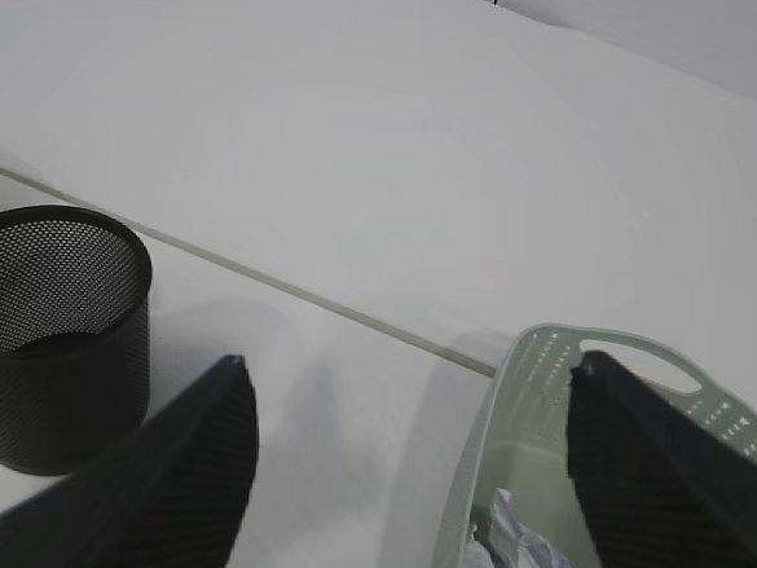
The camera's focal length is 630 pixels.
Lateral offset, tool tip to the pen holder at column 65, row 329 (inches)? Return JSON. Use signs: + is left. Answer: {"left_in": 7.3}
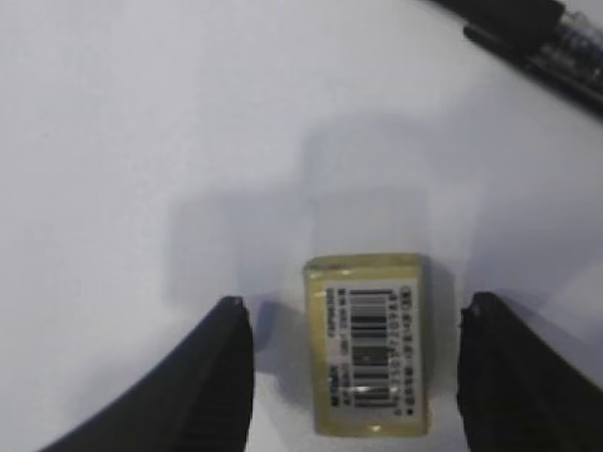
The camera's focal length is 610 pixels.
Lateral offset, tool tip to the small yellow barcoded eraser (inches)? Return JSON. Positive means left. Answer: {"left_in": -0.1}
